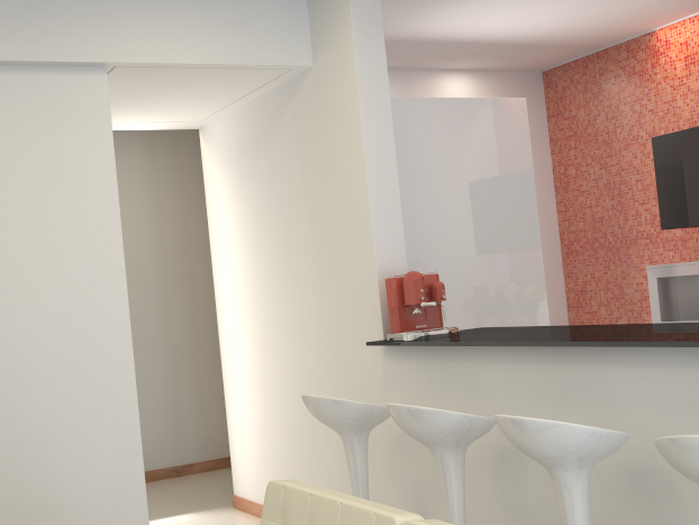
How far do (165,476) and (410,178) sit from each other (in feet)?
14.2

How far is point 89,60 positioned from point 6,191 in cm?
79

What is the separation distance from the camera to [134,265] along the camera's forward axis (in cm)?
864

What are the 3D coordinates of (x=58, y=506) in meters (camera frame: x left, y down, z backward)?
(1.43, 1.20, -4.85)

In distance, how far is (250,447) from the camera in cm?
684

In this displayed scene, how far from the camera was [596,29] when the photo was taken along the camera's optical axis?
7.33 m

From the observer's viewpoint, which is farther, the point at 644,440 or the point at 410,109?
the point at 410,109

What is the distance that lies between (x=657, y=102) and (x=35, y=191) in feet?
15.6

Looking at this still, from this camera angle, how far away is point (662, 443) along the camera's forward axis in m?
2.78

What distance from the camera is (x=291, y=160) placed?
5.94 meters

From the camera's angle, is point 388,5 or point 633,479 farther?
point 388,5

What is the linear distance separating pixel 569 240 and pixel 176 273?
3.42 m

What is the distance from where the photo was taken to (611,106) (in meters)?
7.93

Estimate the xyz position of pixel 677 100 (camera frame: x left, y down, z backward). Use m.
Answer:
(-2.39, -1.18, -7.36)

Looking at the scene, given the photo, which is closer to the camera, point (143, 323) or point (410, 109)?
point (410, 109)

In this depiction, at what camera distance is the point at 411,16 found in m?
6.42

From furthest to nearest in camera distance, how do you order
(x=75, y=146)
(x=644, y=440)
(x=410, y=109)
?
1. (x=410, y=109)
2. (x=75, y=146)
3. (x=644, y=440)

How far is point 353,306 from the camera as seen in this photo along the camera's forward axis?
5413mm

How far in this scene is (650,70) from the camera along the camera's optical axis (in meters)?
7.56

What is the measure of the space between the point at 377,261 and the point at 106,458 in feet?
5.59

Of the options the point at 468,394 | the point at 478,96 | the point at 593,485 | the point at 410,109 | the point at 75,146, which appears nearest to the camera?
the point at 593,485

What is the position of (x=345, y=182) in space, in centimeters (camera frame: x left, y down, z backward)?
(2, -43, -539)

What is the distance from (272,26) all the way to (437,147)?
1.14m
